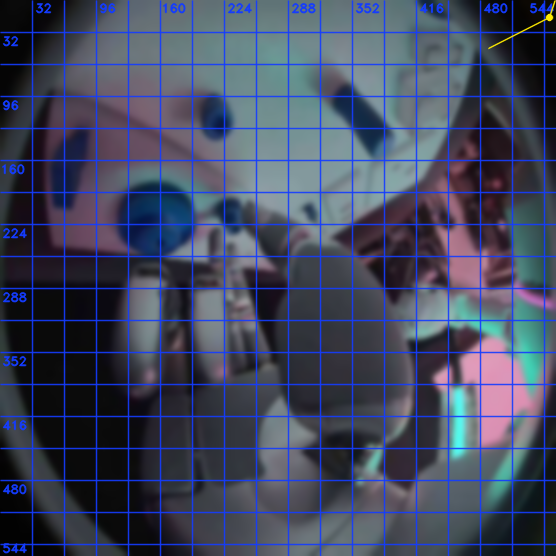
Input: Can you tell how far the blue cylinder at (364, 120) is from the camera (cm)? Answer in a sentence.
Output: In camera coordinates, the blue cylinder at (364, 120) has a depth of 5.6 cm.
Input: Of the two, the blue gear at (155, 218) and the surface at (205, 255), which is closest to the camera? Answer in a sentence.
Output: Measured from the camera, the closer of the blue gear at (155, 218) and the surface at (205, 255) is the blue gear at (155, 218).
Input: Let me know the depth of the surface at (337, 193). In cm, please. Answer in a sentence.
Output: The camera is separated from the surface at (337, 193) by 16.6 cm.
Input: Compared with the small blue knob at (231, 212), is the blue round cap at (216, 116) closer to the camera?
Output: yes
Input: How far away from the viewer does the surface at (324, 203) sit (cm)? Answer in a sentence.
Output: In this image, the depth of the surface at (324, 203) is roughly 18.9 cm.
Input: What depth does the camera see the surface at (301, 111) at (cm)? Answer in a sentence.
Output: The surface at (301, 111) has a depth from the camera of 6.9 cm.
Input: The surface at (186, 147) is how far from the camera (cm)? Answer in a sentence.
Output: The camera is separated from the surface at (186, 147) by 6.4 cm.
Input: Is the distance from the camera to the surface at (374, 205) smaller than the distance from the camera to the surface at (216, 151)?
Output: no
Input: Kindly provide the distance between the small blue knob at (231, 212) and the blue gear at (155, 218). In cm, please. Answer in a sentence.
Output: The 3D distance between the small blue knob at (231, 212) and the blue gear at (155, 218) comes to 5.8 cm.
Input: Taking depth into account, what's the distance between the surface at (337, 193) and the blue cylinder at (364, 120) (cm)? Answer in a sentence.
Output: The surface at (337, 193) and the blue cylinder at (364, 120) sit about 11.5 cm from each other.
